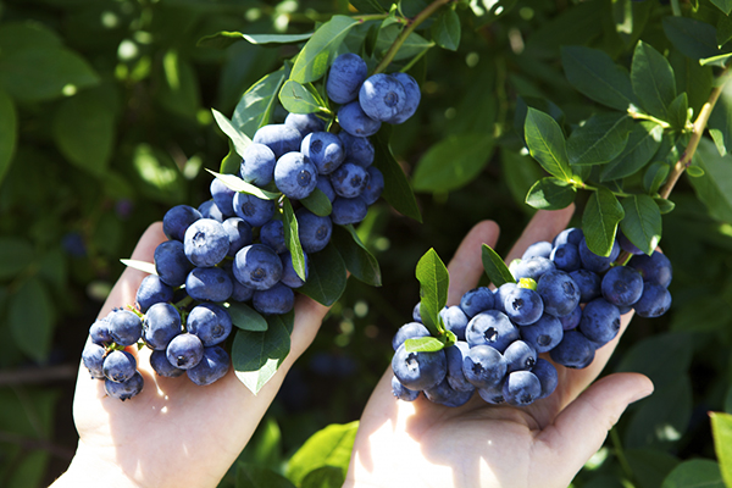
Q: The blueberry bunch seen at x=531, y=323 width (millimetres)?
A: 42 mm
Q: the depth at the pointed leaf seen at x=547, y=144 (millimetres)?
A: 259 mm
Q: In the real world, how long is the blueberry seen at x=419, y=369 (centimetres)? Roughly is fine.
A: 2 cm
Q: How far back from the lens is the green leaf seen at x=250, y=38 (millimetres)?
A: 256 mm
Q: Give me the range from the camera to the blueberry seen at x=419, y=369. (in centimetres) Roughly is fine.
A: 26 cm
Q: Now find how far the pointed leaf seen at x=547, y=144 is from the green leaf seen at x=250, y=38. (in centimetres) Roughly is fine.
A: 10 cm
